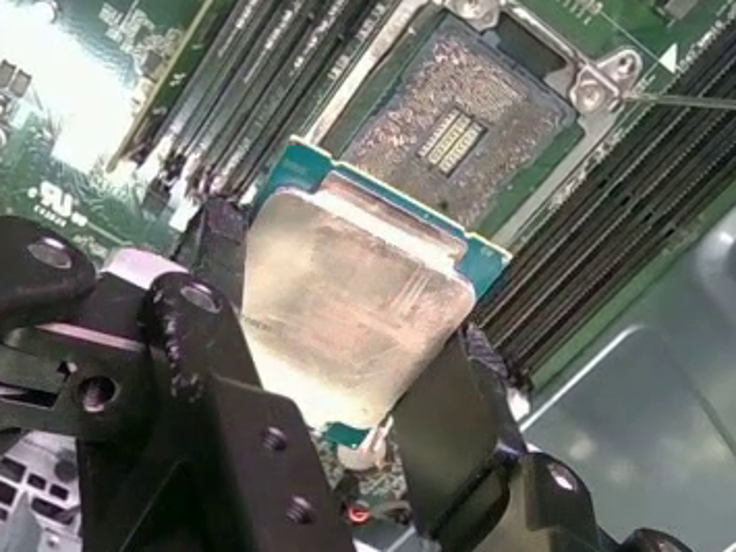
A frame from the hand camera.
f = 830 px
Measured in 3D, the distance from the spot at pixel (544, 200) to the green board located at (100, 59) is 14.4 centimeters.
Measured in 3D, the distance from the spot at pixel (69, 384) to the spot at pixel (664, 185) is 22.2 centimeters.
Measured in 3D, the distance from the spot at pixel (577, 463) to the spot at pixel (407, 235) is 16.6 centimeters.
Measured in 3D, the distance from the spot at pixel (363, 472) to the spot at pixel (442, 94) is 15.3 centimeters.
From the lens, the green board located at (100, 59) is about 24.3 centimeters away.
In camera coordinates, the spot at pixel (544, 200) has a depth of 27.4 centimeters.
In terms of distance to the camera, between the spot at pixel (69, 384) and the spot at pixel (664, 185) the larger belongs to the spot at pixel (664, 185).
